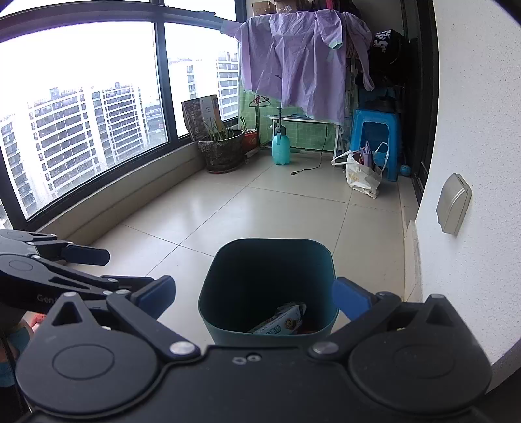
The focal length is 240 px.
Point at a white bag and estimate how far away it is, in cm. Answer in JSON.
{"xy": [364, 179], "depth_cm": 112.9}
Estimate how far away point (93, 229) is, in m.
0.962
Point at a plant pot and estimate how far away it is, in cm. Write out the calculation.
Position in the image: (223, 156)
Edge pixels: (204, 157), (241, 148)
Span in the image = √((241 - 204)² + (157 - 148)²) = 38 px
Real span ≈ 24.9 cm
Distance = focal length · real span / span in the image = 240 · 24.9 / 38 = 157.3 cm
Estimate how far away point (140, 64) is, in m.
1.030
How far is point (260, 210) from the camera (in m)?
1.106
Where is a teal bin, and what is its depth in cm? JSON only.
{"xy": [254, 275], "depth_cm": 51.5}
